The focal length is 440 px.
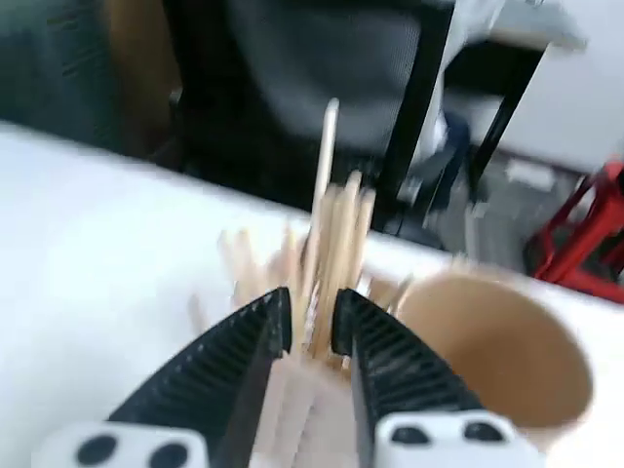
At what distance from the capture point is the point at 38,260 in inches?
15.37

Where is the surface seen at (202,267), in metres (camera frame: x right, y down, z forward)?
(-0.096, 0.035, 0.409)

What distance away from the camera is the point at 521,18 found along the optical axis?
1.23 m

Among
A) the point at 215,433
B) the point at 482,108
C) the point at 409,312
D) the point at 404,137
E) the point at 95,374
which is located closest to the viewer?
the point at 215,433

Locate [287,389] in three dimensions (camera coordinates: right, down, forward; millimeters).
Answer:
(-9, 74, 205)

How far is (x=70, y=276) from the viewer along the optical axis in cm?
38.3

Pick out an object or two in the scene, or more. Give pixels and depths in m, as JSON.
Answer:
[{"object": "cup", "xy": [487, 341], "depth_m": 0.196}, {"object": "chopsticks", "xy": [331, 224], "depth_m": 0.209}]

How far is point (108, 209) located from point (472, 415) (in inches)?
17.07

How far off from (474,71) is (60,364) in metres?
1.44

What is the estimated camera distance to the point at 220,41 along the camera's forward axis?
0.69 m

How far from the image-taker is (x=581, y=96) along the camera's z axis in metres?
1.60

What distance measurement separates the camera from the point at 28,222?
41.9 cm

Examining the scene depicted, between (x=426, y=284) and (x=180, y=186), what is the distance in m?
0.36

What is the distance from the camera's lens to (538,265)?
1346 mm

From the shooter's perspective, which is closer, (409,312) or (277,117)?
(409,312)

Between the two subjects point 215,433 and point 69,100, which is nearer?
point 215,433

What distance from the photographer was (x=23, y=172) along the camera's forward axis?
0.47 meters

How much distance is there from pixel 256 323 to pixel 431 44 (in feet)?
1.69
